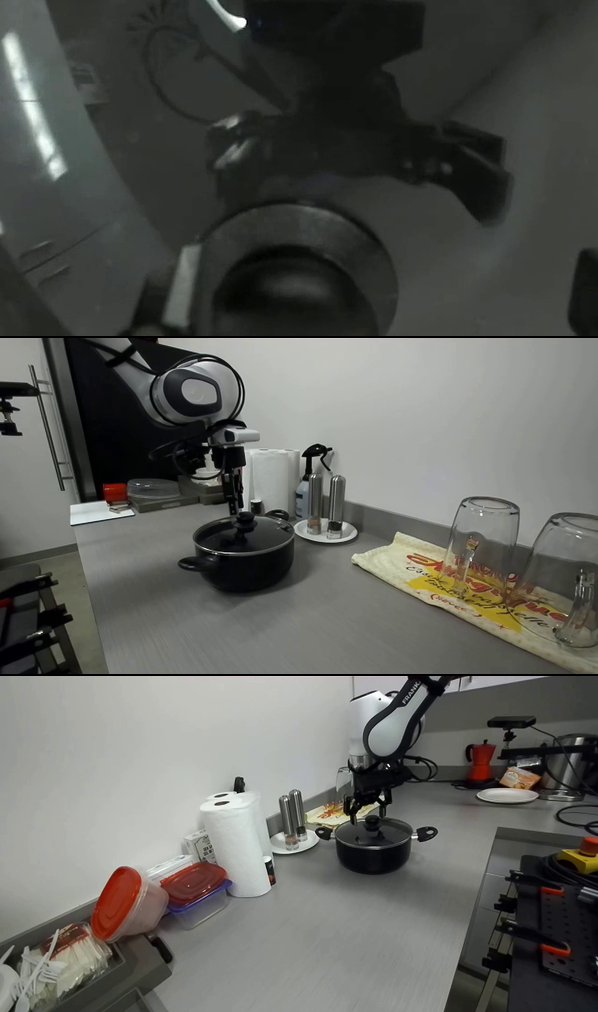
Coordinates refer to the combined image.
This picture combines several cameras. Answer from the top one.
How far from the camera would you say the knob at (295,312) is in millimetres?
About 166 millimetres.
Where along the depth axis is the spot at (293,202), counting from the camera in millimetres?
About 185 millimetres.
Camera-to-spot at (575,293) range in millimetres?
About 164 millimetres.
The spot at (268,224) closer than 240 millimetres to the lens?
Yes.
What's the 3D distance the spot at (271,298) to the knob at (295,312) in millimetres?
About 7 millimetres.
Depth to the spot at (271,298), please. Measure in millimetres.
About 167 millimetres.
Which of the two, the spot at (206,335) or the spot at (571,316), is further from the camera?
The spot at (571,316).
camera to the spot at (225,250) distance pls
Measure in millimetres.
About 178 millimetres.
